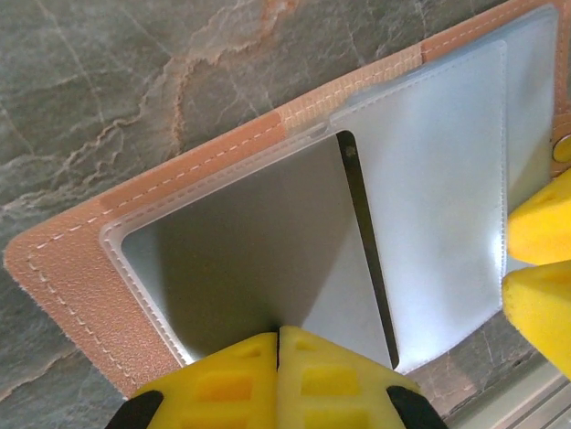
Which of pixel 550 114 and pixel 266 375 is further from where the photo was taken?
pixel 550 114

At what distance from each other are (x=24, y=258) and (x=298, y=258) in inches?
2.27

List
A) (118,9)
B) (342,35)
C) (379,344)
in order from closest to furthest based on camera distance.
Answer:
1. (118,9)
2. (342,35)
3. (379,344)

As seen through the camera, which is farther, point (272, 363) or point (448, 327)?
point (448, 327)

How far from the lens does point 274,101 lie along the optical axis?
8.2cm

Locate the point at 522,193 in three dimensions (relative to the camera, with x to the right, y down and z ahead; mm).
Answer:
(79, -7, 120)

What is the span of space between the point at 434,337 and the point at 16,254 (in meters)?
0.124

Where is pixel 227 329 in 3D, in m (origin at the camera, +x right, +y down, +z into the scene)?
(-0.014, 0.028, 0.087)

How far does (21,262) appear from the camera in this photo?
0.068 metres

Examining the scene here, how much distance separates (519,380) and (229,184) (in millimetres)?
209

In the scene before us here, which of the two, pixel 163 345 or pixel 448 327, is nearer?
pixel 163 345

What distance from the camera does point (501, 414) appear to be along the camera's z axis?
0.196 m

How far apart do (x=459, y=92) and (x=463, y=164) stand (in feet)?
0.067

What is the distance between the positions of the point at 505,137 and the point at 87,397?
5.27 inches

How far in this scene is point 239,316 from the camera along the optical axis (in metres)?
0.087

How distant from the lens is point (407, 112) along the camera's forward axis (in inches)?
3.55

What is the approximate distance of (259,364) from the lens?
0.235ft

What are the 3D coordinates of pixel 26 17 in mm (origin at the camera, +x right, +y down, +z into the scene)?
(-43, -32, 58)

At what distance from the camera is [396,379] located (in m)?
0.065

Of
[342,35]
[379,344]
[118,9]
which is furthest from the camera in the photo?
[379,344]

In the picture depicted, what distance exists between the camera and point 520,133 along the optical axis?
0.111m

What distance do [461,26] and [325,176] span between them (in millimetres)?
58

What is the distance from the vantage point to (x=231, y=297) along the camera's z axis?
0.085 m
